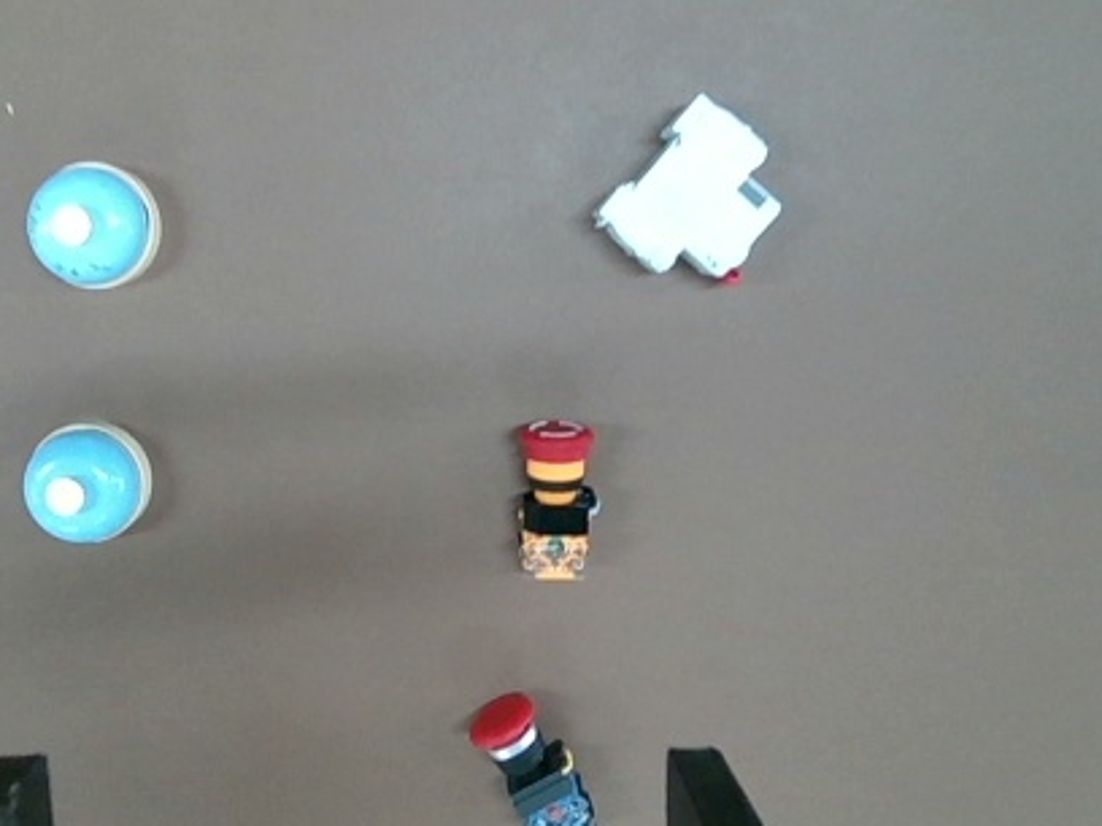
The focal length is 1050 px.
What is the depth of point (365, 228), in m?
0.54
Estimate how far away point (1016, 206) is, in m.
0.52
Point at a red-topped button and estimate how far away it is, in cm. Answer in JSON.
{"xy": [509, 716], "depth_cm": 55.3}
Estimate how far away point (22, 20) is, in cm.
53.1
